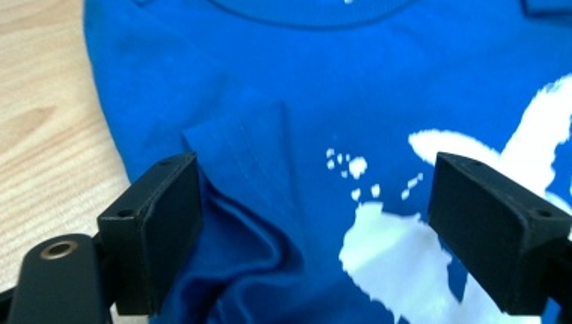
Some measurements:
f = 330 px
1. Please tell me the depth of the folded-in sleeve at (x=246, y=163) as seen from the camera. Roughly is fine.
~4 in
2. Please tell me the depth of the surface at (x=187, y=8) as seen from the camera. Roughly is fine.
~6 in
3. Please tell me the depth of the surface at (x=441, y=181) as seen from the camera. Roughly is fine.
~3 in
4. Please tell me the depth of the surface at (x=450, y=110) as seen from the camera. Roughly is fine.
~5 in
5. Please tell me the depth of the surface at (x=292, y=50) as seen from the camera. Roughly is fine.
~5 in
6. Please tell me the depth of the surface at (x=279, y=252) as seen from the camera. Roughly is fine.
~3 in
